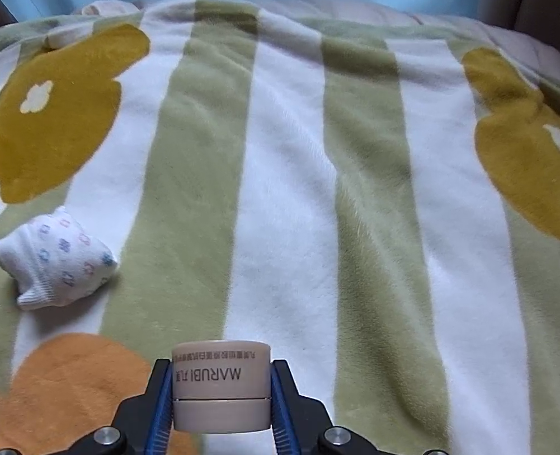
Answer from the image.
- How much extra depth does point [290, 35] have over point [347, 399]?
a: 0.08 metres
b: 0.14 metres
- b
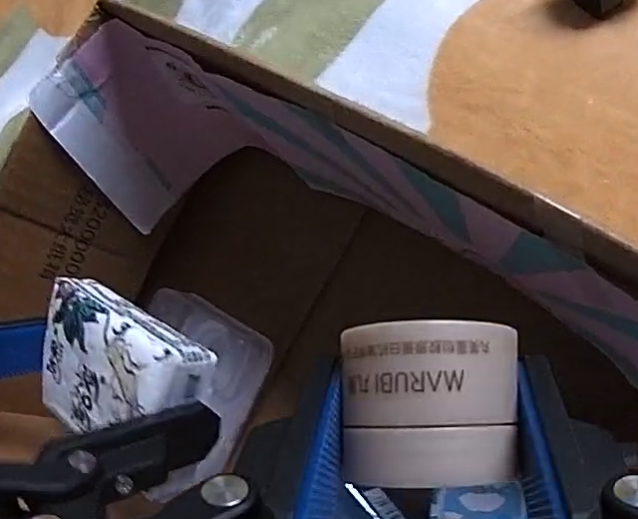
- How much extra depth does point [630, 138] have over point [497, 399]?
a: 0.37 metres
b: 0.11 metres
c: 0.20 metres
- b
